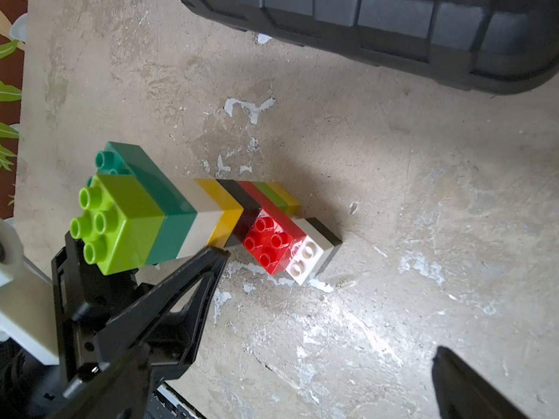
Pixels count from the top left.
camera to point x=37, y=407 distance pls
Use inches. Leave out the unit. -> 7.4
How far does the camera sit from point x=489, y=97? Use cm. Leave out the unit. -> 18.0
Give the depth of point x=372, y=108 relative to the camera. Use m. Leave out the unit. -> 0.218
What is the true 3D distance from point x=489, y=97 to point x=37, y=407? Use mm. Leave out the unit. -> 336
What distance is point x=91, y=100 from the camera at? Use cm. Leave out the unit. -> 42.7
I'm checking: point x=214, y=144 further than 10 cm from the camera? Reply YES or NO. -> YES
